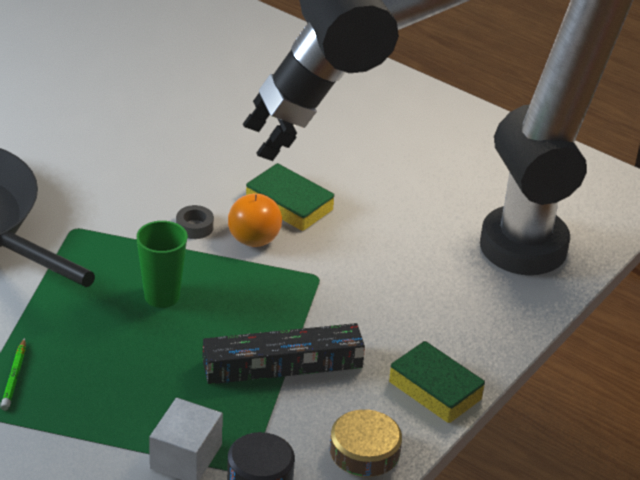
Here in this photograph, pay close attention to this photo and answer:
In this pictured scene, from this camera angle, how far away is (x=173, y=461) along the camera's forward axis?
192.0 cm

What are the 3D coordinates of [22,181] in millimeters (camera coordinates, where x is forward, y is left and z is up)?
(2315, 416, 82)

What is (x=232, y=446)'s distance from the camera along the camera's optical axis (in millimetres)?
1834

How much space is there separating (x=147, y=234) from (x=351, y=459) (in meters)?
0.423

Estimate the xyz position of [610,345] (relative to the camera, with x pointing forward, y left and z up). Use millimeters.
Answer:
(3244, -569, -207)

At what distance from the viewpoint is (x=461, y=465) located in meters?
2.972

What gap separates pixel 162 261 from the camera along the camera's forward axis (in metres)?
2.105

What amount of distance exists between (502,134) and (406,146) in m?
0.296

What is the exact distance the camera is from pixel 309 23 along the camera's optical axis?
1971mm

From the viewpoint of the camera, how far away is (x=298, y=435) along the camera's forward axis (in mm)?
2004

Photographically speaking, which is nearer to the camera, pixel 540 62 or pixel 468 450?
pixel 468 450

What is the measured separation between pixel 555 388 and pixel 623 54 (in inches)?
48.28

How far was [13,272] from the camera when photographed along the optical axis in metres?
2.205

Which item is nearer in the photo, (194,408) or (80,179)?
(194,408)

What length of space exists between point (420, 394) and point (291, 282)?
0.273 meters

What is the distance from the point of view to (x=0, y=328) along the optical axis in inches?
83.44

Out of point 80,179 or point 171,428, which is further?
point 80,179
